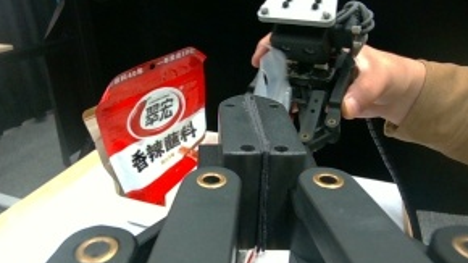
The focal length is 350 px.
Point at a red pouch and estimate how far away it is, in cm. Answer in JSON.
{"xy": [150, 105], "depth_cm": 43.3}
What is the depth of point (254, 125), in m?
0.10
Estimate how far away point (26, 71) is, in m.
2.35
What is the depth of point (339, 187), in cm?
7.7
